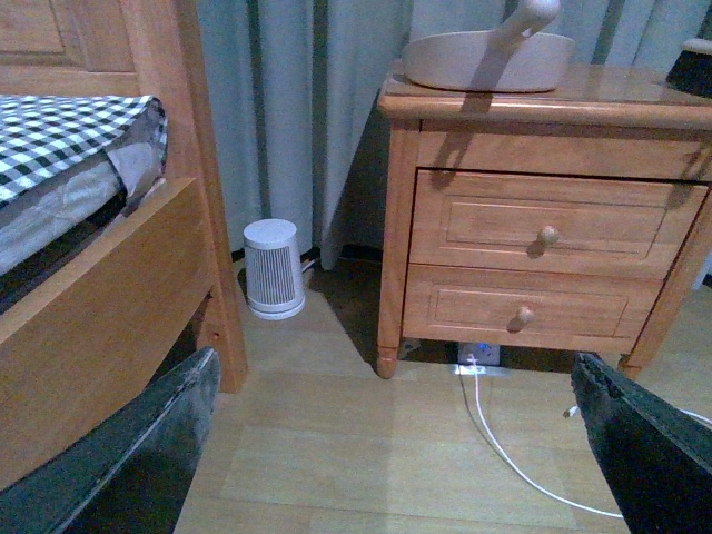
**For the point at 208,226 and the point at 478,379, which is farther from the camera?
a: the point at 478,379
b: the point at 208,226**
a

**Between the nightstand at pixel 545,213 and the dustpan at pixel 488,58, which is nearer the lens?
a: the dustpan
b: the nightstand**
a

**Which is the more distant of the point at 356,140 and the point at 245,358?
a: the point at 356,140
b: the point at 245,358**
a

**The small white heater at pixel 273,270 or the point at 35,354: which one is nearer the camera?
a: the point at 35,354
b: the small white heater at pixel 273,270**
a

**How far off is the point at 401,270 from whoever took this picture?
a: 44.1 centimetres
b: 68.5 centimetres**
b

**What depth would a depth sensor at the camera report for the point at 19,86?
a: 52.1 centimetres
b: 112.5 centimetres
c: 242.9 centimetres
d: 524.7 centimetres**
a

